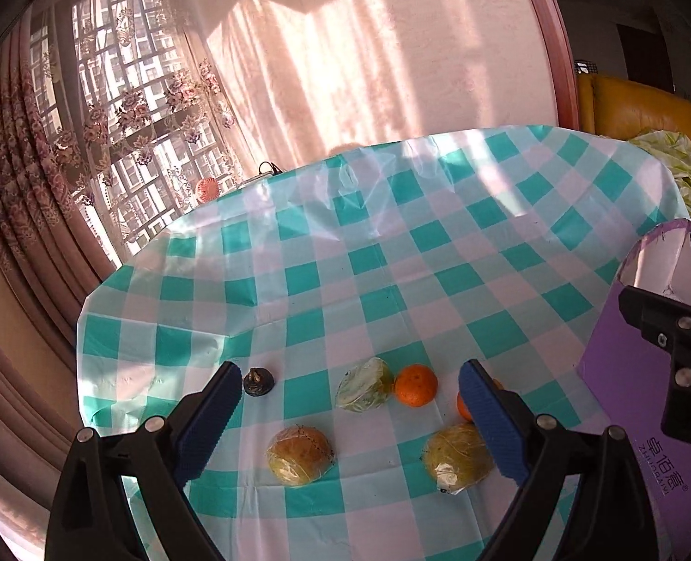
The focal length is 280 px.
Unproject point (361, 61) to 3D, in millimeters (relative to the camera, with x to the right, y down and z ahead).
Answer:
(51, -751, 761)

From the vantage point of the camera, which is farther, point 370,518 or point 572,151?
point 572,151

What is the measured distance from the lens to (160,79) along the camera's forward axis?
76.5cm

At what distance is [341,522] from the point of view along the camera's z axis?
17.5 centimetres

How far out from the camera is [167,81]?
785 mm

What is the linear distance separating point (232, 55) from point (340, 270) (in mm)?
1007

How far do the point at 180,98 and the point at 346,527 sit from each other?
4.479 ft

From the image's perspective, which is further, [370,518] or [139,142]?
[139,142]

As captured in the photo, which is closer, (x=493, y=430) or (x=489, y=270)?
(x=493, y=430)

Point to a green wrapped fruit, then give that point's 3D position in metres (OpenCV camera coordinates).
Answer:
(365, 385), at (0.018, 0.094, 0.241)

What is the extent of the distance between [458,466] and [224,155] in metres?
1.452

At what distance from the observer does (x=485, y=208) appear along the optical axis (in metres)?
0.446

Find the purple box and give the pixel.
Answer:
(630, 376)

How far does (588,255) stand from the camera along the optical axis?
1.027ft

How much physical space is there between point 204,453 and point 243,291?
42.9cm

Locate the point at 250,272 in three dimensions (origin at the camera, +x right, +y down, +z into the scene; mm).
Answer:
(-170, -15, 490)

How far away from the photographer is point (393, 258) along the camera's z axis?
0.456 meters

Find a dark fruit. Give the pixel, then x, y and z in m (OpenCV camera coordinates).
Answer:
(258,383), at (-0.102, 0.119, 0.306)

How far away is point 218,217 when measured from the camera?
1.674 ft

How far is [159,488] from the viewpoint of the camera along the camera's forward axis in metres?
0.040

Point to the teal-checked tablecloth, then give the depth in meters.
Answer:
(399, 284), 0.406 meters
